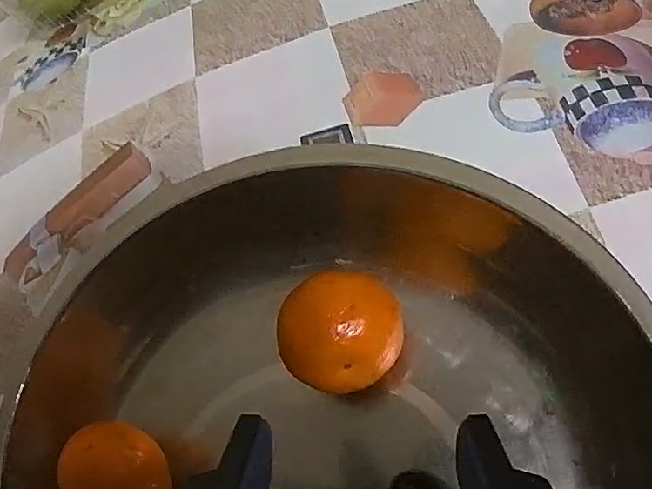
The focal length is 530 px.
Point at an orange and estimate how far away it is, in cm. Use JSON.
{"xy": [340, 332], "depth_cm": 14.5}
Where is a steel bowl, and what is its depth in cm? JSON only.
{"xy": [528, 328], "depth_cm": 15.7}
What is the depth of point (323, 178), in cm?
16.3
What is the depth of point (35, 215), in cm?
22.8
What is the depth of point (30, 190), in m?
0.234
